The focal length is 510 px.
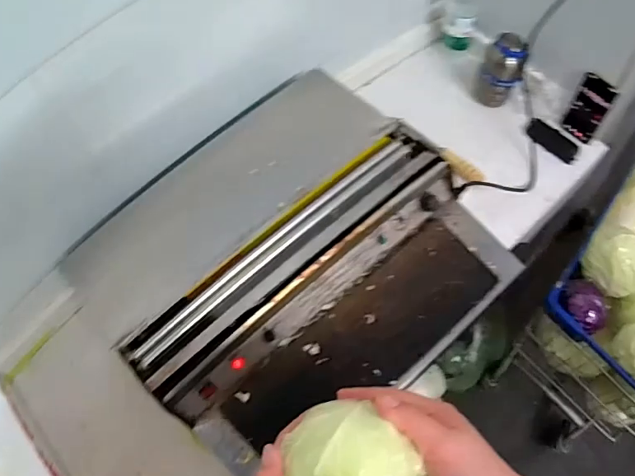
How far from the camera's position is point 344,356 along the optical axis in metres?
0.61

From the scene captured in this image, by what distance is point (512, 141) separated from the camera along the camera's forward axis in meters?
0.90

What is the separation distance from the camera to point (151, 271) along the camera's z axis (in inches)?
29.12

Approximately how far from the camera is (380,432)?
0.33m

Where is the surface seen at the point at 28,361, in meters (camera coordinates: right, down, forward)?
(-0.495, 0.190, 0.743)

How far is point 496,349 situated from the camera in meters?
1.33

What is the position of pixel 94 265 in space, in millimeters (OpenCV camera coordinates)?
(-351, 34, 745)

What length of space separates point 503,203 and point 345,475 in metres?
0.67

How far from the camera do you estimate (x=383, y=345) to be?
0.62 metres

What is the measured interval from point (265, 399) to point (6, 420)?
45.2 centimetres

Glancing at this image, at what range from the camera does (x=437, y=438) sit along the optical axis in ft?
1.07

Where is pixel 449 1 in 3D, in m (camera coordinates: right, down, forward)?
(0.251, -0.480, 0.910)

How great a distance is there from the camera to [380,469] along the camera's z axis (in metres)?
0.31

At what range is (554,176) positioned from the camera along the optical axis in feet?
2.81
